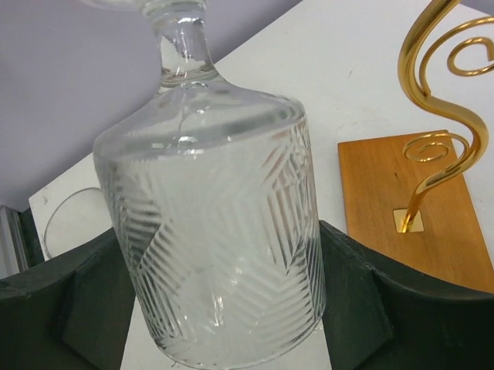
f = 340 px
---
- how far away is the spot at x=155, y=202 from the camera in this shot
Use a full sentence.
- The spot at x=155, y=202 sits 92 mm from the camera.
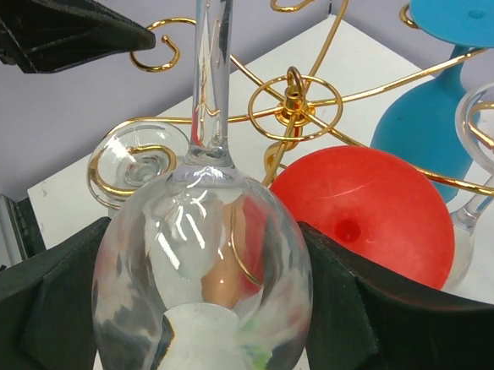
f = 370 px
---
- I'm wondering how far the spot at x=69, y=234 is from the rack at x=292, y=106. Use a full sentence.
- Taking depth into account, the rack at x=292, y=106 and the spot at x=69, y=234 are 481 mm apart.
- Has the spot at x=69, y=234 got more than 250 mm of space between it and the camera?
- yes
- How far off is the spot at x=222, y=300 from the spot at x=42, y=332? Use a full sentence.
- Between the spot at x=42, y=332 and the spot at x=222, y=300, the distance is 42 mm.
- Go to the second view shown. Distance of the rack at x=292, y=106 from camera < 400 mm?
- yes
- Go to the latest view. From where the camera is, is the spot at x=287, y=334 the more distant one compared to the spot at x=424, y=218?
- no
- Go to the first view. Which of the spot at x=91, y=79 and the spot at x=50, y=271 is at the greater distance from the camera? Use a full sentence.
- Comparing how far the spot at x=91, y=79 and the spot at x=50, y=271 are from the camera, the farther is the spot at x=91, y=79.
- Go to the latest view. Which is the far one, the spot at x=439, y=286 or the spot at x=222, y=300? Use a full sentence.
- Of the spot at x=439, y=286 and the spot at x=222, y=300, the one farther from the camera is the spot at x=439, y=286.
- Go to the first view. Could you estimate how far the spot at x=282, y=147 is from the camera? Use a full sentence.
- By my estimate, the spot at x=282, y=147 is 95 mm from the camera.
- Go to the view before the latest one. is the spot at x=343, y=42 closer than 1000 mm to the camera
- yes
